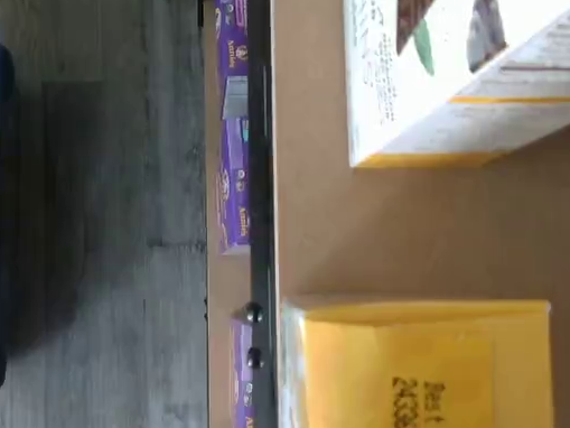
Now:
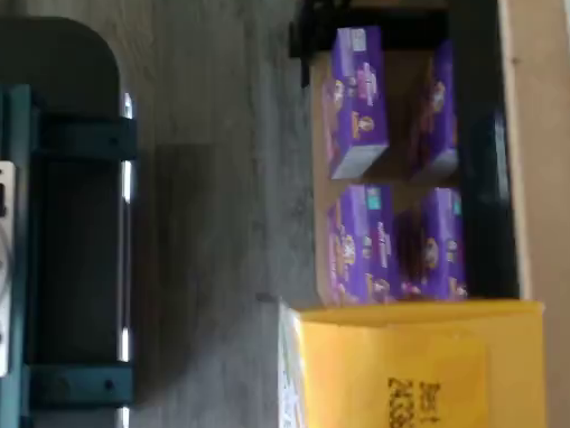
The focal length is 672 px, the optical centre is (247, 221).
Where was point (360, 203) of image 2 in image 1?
[234, 134]
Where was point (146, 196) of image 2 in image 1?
[30, 136]
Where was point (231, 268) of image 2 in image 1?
[121, 212]
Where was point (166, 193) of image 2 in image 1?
[52, 133]
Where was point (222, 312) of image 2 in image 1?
[111, 257]
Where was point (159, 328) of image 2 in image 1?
[44, 274]
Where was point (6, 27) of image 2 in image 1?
out of view
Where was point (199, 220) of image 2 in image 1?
[88, 162]
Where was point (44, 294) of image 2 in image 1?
out of view
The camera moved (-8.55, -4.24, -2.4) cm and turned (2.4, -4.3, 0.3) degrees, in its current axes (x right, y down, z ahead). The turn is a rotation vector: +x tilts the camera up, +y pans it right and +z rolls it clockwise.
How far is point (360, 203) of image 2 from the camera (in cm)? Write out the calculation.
In image 1: (234, 134)
Lens distortion: small
Without the rotation = (234, 134) rotated by (-2.4, 4.3, -0.3) degrees = (284, 162)
Parallax in x = 284 - 360 = -76 px
Pixels from centre = 284 - 247 = 37 px
Depth = (focal length * move right - pixels from centre * move ahead) / parallax = (672 * (-8.55) - 37 * (-2.4)) / (-76) = (-5745.6 - (-88.8)) / (-76) = -5656.8 / (-76) = 74.4 cm
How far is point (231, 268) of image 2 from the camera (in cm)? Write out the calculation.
In image 1: (121, 212)
Lens distortion: small
Without the rotation = (121, 212) rotated by (-2.4, 4.3, -0.3) degrees = (173, 241)
Parallax in x = 173 - 231 = -58 px
Pixels from centre = 173 - 247 = -74 px
Depth = (focal length * move right - pixels from centre * move ahead) / parallax = (672 * (-8.55) - (-74) * (-2.4)) / (-58) = (-5745.6 - 177.6) / (-58) = -5923.2 / (-58) = 102.1 cm
